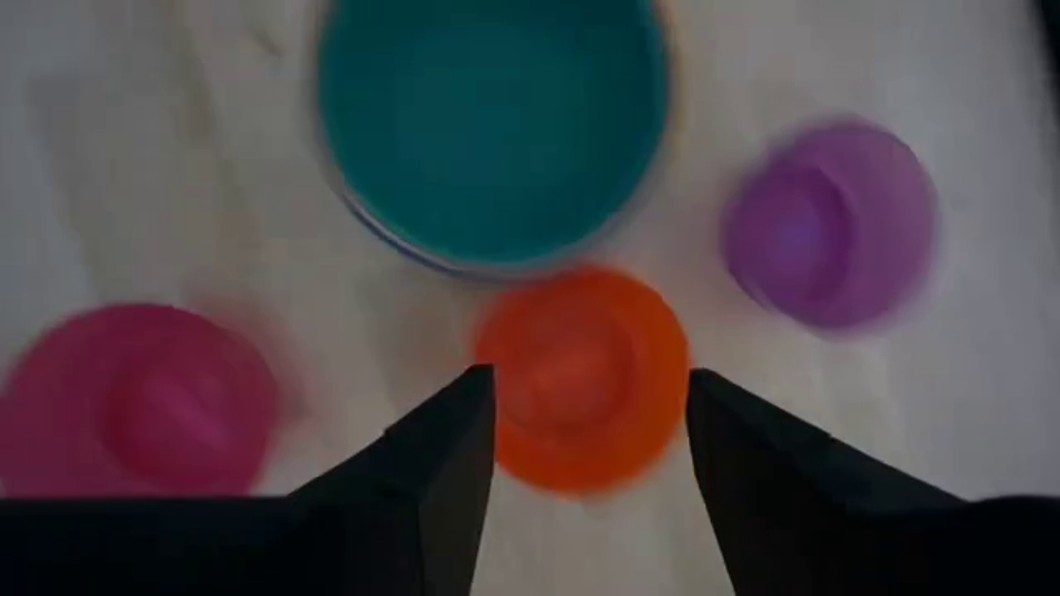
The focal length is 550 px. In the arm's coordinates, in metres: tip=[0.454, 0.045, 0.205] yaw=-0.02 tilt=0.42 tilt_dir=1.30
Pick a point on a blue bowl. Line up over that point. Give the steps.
Blue bowl: at (494, 98)
Where the gripper would land: (510, 350)
Offset right in the image ~ -0.013 m
Offset up in the image ~ 0.119 m
Image right, in the arm's axes = (cos(yaw), sin(yaw)) = (cos(-0.02), sin(-0.02)) = (1.000, -0.020)
Image up, in the arm's axes = (-sin(yaw), cos(yaw)) = (0.020, 1.000)
Move = offset right * image right + offset up * image up = -0.013 * (1.000, -0.020) + 0.119 * (0.020, 1.000) = (-0.011, 0.119) m
Target = tip + move = (0.454, 0.045) + (-0.011, 0.119) = (0.443, 0.164) m
Distance to move = sqrt((-0.011)**2 + 0.119**2) = 0.120 m
Lined up before the move (within 0.02 m)? 0.120 >= 0.02, so no
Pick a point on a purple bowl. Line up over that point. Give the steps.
Purple bowl: at (830, 216)
Where the gripper would land: (510, 350)
Offset right in the image ~ 0.199 m
Offset up in the image ~ 0.084 m
Image right, in the arm's axes = (cos(yaw), sin(yaw)) = (cos(-0.02), sin(-0.02)) = (1.000, -0.020)
Image up, in the arm's axes = (-sin(yaw), cos(yaw)) = (0.020, 1.000)
Move = offset right * image right + offset up * image up = 0.199 * (1.000, -0.020) + 0.084 * (0.020, 1.000) = (0.201, 0.080) m
Target = tip + move = (0.454, 0.045) + (0.201, 0.080) = (0.655, 0.125) m
Distance to move = sqrt(0.201**2 + 0.080**2) = 0.216 m
Lined up before the move (within 0.02 m)? 0.216 >= 0.02, so no
